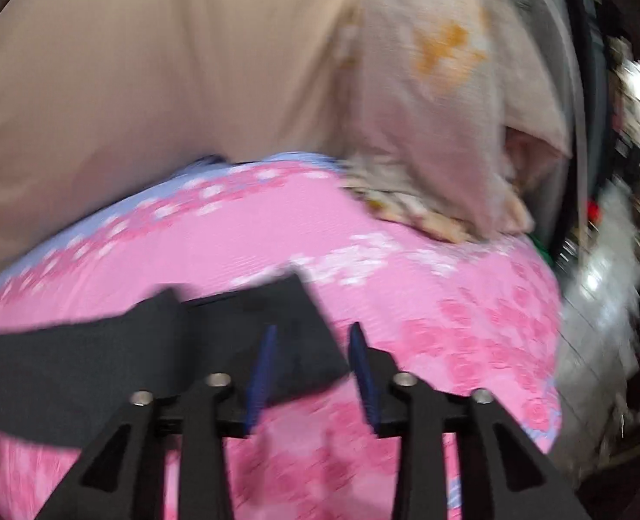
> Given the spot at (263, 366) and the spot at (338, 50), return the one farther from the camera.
The spot at (338, 50).
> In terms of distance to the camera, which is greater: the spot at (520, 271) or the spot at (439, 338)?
The spot at (520, 271).
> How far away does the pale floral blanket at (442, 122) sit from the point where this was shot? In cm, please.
Roughly 28.6 cm.
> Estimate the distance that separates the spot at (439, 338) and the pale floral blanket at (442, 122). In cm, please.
Roughly 26.6 cm.
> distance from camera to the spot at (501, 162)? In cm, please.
Roughly 28.5 cm.
